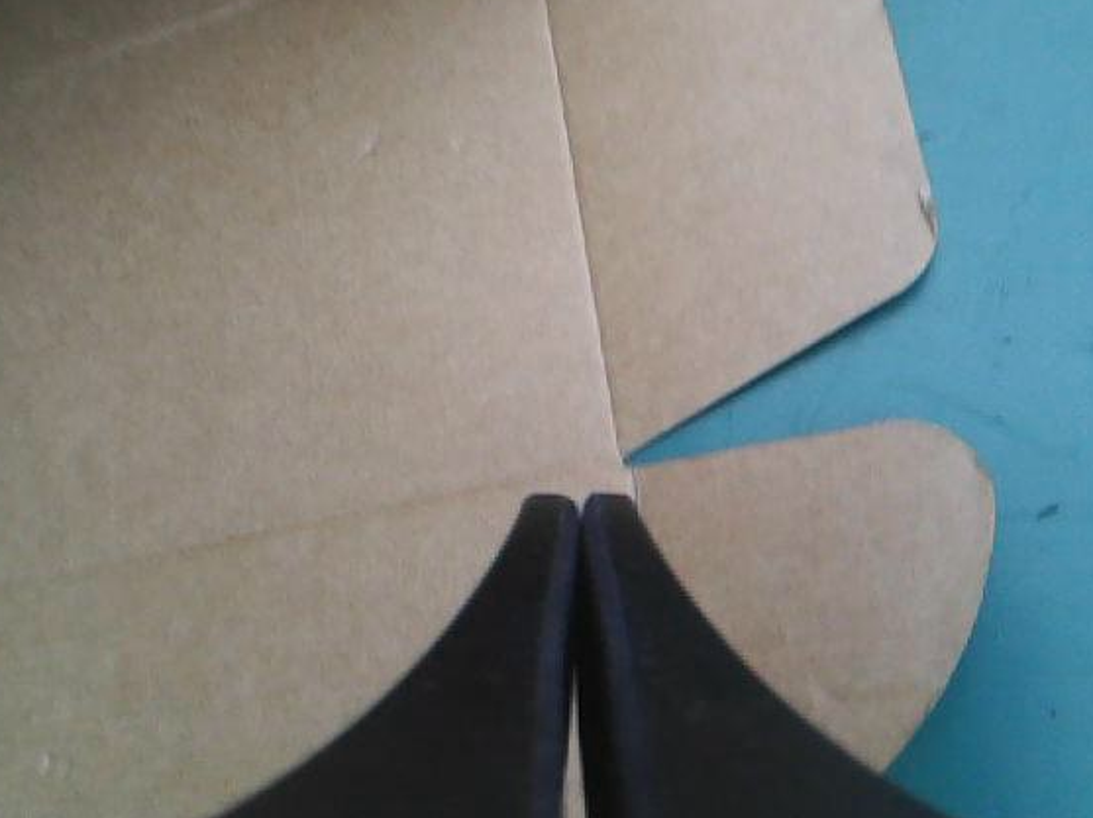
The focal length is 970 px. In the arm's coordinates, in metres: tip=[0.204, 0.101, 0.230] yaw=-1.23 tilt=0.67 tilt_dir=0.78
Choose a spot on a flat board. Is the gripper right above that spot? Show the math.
Flat board: at (236, 277)
Spot straight below the gripper: (740, 556)
Gap right in the image ~ -0.163 m
Gap up in the image ~ 0.085 m
Image right, in the arm's axes = (cos(yaw), sin(yaw)) = (cos(-1.23), sin(-1.23)) = (0.334, -0.942)
Image up, in the arm's axes = (-sin(yaw), cos(yaw)) = (0.942, 0.334)
Move = gap right * image right + gap up * image up = -0.163 * (0.334, -0.942) + 0.085 * (0.942, 0.334) = (0.026, 0.182) m
Goal = tip + move = (0.204, 0.101) + (0.026, 0.182) = (0.230, 0.283) m
Length of the move = sqrt(0.026**2 + 0.182**2) = 0.184 m
Lined up (within 0.02 m)? 0.184 >= 0.02, so no
